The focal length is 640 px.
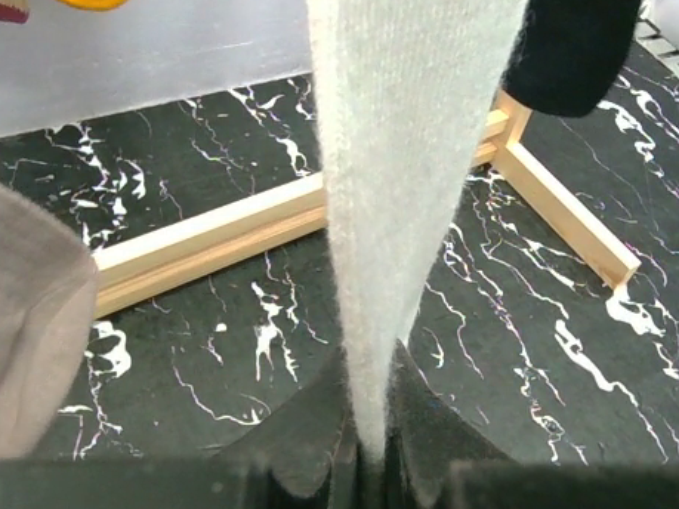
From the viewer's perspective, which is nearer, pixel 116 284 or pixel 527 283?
pixel 116 284

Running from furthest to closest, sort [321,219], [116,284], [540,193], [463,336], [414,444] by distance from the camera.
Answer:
[540,193], [321,219], [463,336], [116,284], [414,444]

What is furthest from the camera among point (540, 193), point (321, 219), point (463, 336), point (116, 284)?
point (540, 193)

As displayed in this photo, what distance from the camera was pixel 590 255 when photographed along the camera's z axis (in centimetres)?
41.6

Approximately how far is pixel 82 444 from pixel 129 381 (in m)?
0.039

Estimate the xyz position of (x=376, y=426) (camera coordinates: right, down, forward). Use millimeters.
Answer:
(5, 24, 89)

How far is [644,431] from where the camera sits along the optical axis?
348 mm

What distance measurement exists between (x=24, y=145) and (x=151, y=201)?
0.098m

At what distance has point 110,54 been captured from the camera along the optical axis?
1.437ft

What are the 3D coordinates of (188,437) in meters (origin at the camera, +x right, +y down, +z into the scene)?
(-0.075, 0.092, 0.324)

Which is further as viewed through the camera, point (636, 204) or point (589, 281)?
point (636, 204)

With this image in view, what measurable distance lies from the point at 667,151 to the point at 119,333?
0.436m

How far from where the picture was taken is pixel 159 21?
43.8cm

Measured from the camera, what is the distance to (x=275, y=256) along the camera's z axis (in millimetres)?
400

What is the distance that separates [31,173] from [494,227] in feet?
1.001

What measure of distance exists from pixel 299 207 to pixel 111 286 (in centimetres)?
11.3

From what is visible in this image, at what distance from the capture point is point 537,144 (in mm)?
495

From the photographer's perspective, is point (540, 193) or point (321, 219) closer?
point (321, 219)

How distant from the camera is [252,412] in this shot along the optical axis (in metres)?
0.336

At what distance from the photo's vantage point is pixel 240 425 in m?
0.331

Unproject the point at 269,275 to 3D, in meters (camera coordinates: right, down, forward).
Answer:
(-0.041, 0.013, 0.391)

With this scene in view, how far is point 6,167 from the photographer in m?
0.424

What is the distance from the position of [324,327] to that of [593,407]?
6.37 inches
